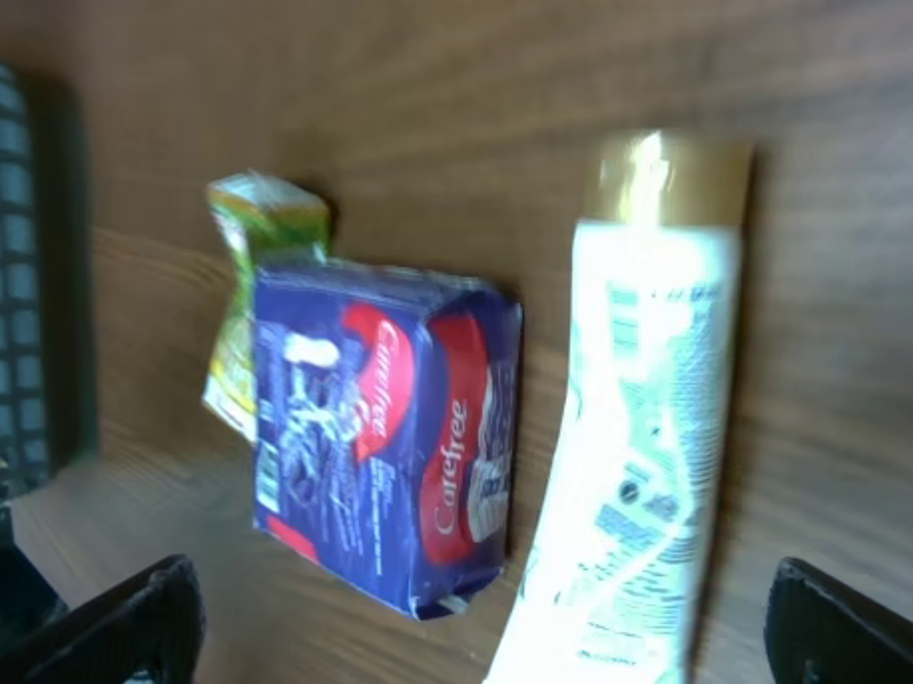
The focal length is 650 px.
The approach-axis offset between the TCP and the green snack packet seen at x=272, y=218 is 23 centimeters.
To be in line with the green snack packet seen at x=272, y=218, the fingertips should slide 10 centimeters to the left.
